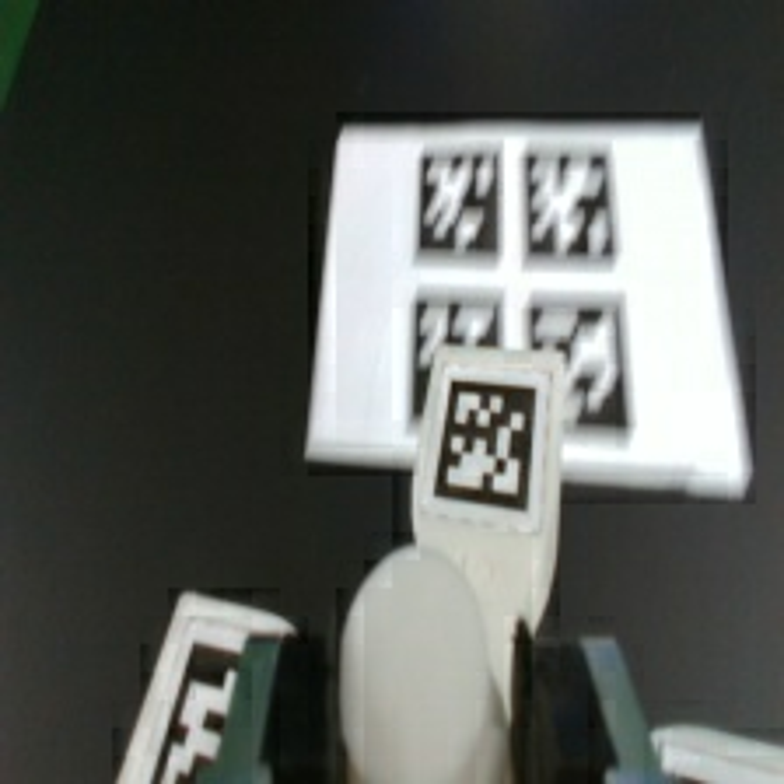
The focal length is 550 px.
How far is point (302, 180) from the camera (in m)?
0.340
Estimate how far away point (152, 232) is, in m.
0.341
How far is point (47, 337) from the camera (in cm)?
32.7
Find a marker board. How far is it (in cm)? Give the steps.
Pixel: (526, 299)
Endpoints: (323, 276), (724, 310)
Span in pixels = √((724 - 323)² + (310 - 276)²) = 402 px
Real span ≈ 21.2 cm
Depth = focal length × real span / span in pixels = 550 × 21.2 / 402 = 29.0 cm
